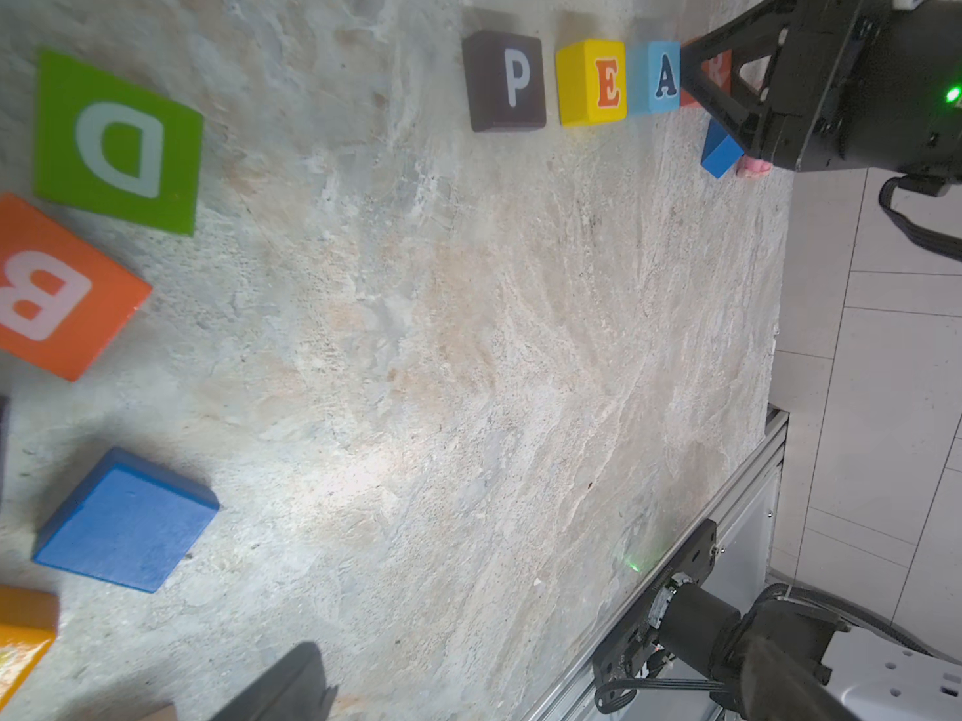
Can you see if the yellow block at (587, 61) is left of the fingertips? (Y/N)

N

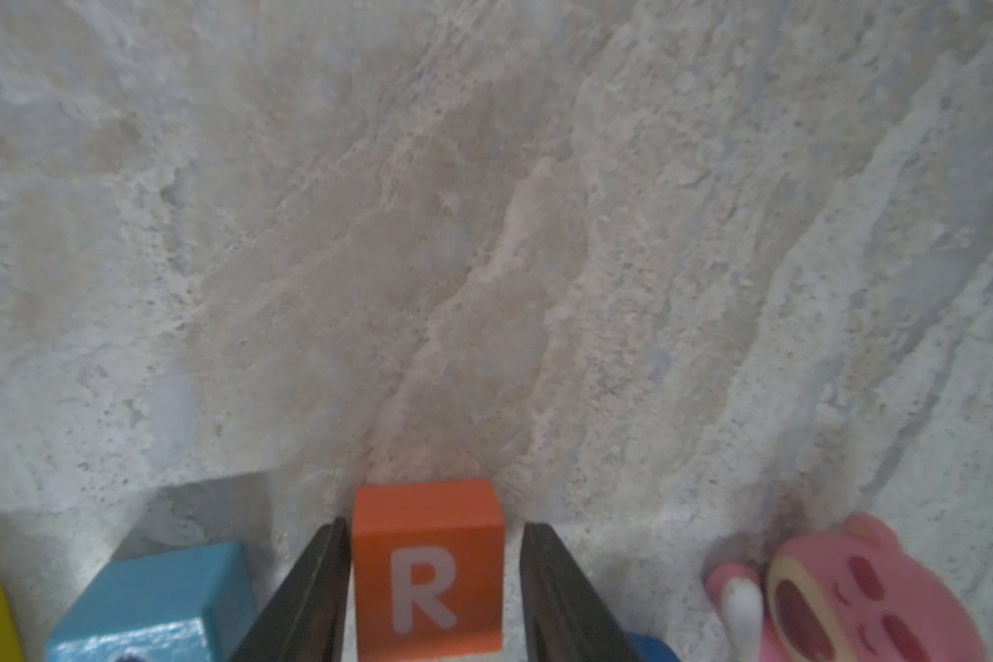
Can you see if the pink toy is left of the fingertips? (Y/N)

N

